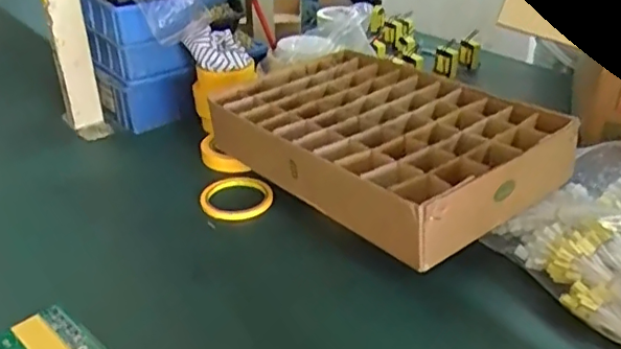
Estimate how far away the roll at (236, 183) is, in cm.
81.1
